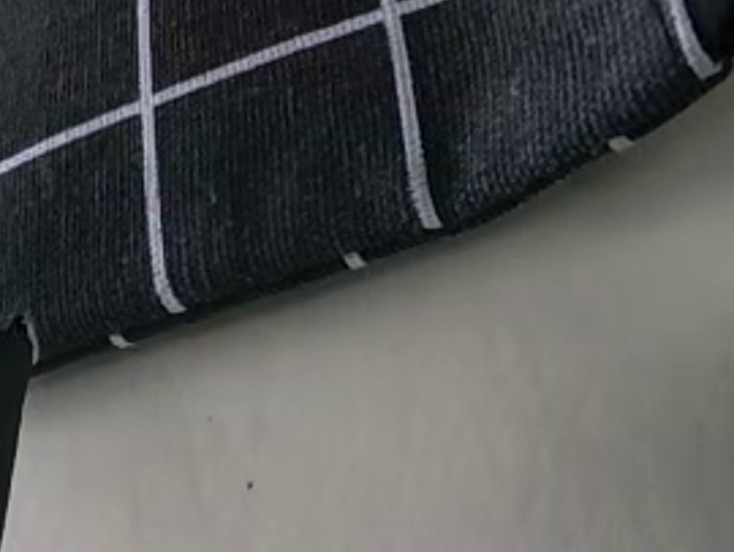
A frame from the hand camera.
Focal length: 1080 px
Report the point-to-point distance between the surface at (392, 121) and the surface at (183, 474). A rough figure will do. 2 inches
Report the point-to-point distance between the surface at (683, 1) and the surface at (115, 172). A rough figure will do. 3 inches
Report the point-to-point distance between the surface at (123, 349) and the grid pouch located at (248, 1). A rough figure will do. 2 inches
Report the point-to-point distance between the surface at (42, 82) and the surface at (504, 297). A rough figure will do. 3 inches
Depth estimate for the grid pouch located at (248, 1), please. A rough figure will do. 6 inches
